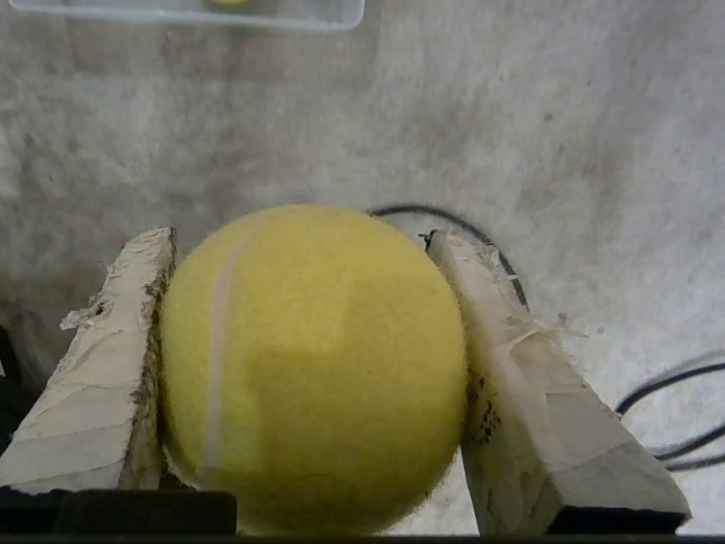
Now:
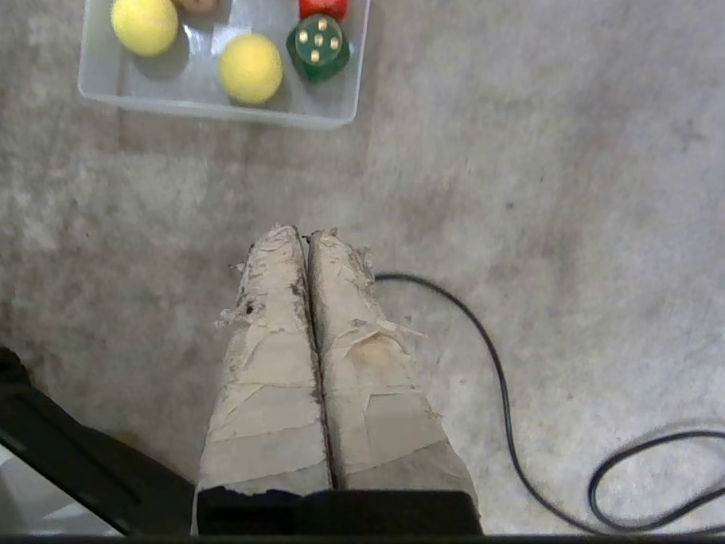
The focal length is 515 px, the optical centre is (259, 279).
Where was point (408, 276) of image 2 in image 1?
[425, 207]
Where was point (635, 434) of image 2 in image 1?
[667, 366]
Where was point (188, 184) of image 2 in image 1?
[161, 110]
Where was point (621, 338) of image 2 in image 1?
[664, 266]
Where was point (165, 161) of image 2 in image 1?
[132, 82]
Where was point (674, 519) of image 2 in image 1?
[698, 446]
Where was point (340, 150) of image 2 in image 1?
[342, 57]
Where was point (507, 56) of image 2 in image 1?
out of view
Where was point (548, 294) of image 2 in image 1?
[585, 221]
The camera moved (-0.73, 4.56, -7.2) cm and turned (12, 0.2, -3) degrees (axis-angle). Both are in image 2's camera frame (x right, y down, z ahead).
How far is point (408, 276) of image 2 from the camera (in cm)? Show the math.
In image 1: (425, 207)
Lens distortion: small
Corrected for the turn = (425, 207) rotated by (-12, -0.2, 3) degrees = (423, 324)
Parallax in y = 324 − 276 = 48 px
Pixels from centre = 324 − 279 = 45 px
Depth = (focal length × move down − pixels from centre × move ahead) / parallax = (515 × 4.56 − 45 × (-7.2)) / 48 = (2348.4 − (-324)) / 48 = 2672.4 / 48 = 55.7 cm
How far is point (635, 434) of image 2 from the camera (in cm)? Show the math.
In image 1: (667, 366)
Lens distortion: small
Corrected for the turn = (667, 366) rotated by (-12, -0.2, 3) degrees = (682, 506)
Parallax in y = 506 − 434 = 72 px
Pixels from centre = 506 − 279 = 227 px
Depth = (focal length × move down − pixels from centre × move ahead) / parallax = (515 × 4.56 − 227 × (-7.2)) / 72 = (2348.4 − (-1634.4)) / 72 = 3982.8 / 72 = 55.3 cm
